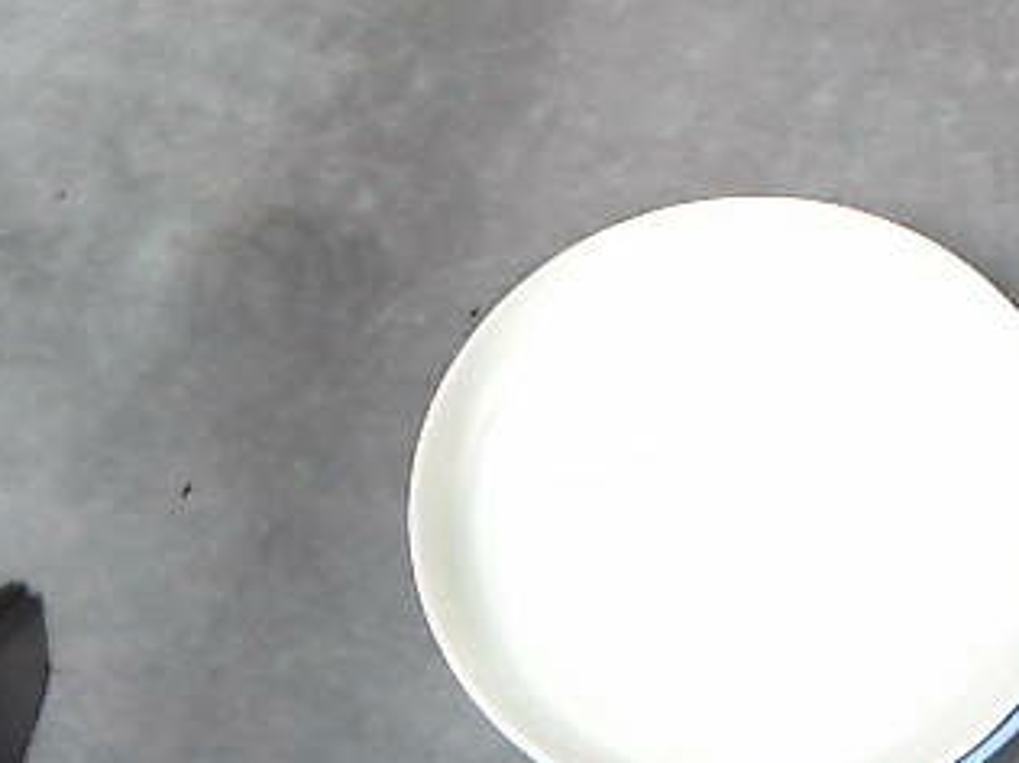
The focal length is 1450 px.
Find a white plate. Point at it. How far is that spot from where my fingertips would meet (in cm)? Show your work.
Where the fingertips would meet: at (590, 626), depth ≈ 12.3 cm
White plate: at (755, 509), depth ≈ 46.1 cm
Forward = object depth − fingertip depth = 46.1 − 12.3 = 33.8 cm
Right of the fingertips ≈ 5.5 cm
Down from the fingertips ≈ 4.4 cm
Distance = √(forward² + right² + down²) = √(33.8² + 5.5² + 4.4²) = 34.5 cm
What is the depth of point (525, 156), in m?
0.576
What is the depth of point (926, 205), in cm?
51.4
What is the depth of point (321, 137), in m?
0.613
